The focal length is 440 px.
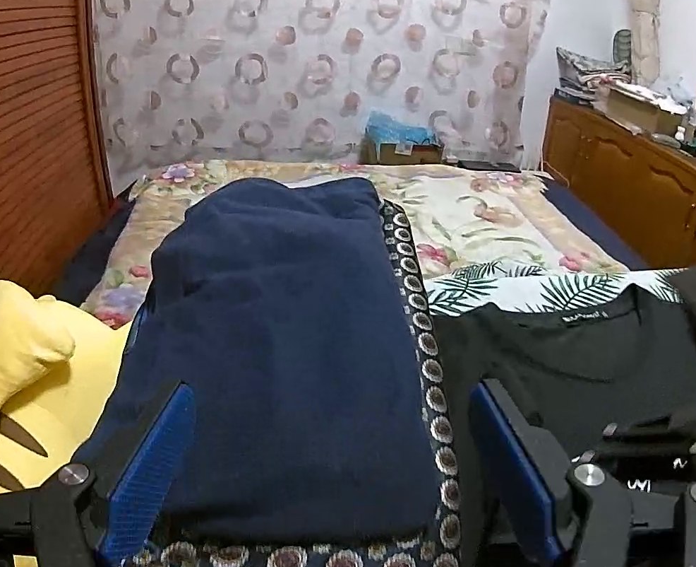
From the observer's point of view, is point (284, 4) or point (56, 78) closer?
point (56, 78)

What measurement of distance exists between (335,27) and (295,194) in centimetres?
168.9

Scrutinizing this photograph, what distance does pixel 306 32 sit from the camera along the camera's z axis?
1654 mm

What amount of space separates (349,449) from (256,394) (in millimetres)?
48

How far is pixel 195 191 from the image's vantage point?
1142mm

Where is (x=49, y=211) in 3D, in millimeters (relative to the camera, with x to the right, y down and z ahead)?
(-609, -147, 739)

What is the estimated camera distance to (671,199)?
50.72 inches

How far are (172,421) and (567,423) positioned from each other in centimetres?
26.4

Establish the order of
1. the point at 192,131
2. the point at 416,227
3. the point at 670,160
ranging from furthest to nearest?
the point at 192,131
the point at 670,160
the point at 416,227

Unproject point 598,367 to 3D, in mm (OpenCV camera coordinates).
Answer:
(205, 69, 312)

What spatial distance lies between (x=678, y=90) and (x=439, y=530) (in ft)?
7.186

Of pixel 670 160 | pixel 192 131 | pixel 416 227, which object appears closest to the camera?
pixel 416 227

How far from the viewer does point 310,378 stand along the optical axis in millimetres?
194

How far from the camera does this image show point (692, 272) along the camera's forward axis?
45.7cm

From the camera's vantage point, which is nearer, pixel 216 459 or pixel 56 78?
pixel 216 459

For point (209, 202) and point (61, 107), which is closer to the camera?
point (209, 202)

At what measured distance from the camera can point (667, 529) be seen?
0.056 m

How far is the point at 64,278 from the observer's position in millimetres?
723

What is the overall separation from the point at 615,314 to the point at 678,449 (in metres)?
0.183

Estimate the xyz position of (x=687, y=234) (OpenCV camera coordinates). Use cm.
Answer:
(123.1, -17.1, 122.9)

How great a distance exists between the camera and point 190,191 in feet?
3.734

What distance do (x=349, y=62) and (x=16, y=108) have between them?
4.843 feet

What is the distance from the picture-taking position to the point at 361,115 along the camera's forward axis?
1.890 meters
